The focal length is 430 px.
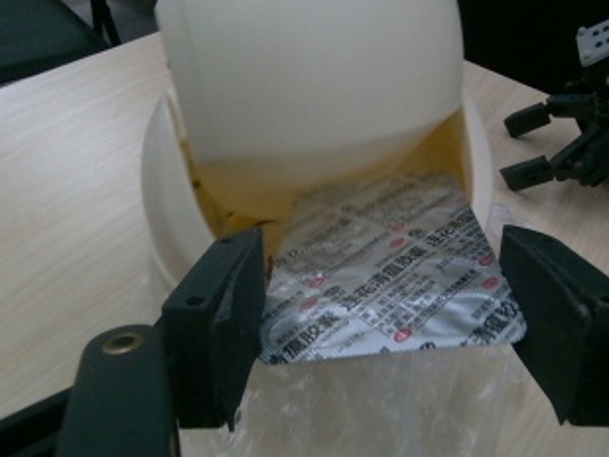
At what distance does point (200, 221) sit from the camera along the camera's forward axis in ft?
0.42

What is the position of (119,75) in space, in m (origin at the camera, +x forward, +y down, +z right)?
(0.465, -0.160, -0.193)

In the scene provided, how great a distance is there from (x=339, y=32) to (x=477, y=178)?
0.07 m

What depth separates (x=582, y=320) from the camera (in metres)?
0.07

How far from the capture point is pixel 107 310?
0.28m

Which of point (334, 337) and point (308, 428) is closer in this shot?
point (334, 337)

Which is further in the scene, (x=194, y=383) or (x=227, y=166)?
(x=227, y=166)

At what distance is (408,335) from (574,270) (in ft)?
0.11

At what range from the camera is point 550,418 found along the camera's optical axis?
24.1 cm

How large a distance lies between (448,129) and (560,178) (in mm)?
238

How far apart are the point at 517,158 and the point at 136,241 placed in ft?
1.14

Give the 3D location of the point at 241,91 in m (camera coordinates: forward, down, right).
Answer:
(0.113, -0.035, -0.016)

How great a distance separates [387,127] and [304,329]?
0.07m

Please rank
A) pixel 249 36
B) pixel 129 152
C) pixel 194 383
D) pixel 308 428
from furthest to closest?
pixel 129 152 > pixel 308 428 > pixel 249 36 > pixel 194 383

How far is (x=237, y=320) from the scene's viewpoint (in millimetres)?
79

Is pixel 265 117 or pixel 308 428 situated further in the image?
pixel 308 428

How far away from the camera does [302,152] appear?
120mm

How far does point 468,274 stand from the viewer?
9.3 cm

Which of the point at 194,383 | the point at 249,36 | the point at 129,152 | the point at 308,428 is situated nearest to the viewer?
the point at 194,383

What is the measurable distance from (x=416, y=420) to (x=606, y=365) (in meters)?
0.20

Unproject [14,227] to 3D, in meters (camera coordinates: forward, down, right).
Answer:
(0.328, -0.001, -0.209)

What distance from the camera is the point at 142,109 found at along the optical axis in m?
0.43

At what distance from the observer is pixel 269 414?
240 millimetres
